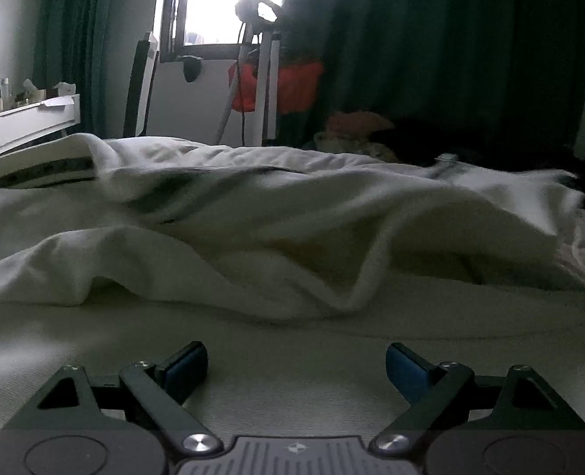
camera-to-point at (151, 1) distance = 1.3 metres
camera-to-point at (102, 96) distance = 1.5 metres
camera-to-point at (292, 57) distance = 1.3 metres
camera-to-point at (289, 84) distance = 1.1 metres
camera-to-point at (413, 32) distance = 1.3 metres
